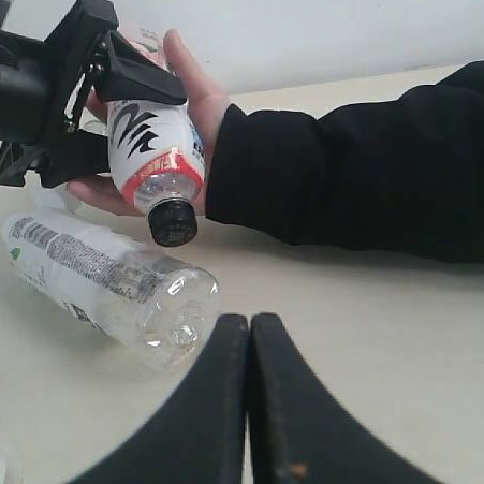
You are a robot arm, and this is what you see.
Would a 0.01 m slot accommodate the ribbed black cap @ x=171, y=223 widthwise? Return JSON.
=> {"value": false}
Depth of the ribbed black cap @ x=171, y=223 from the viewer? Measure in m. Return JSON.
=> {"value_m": 0.279}
